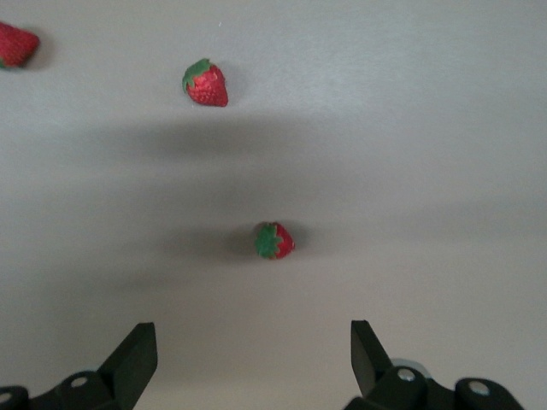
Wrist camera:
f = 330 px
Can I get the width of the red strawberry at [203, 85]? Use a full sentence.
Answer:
The real width of the red strawberry at [203, 85] is roughly 1.2 inches.
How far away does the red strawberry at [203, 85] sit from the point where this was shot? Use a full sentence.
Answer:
From where the picture was taken, the red strawberry at [203, 85] is about 9.4 inches away.
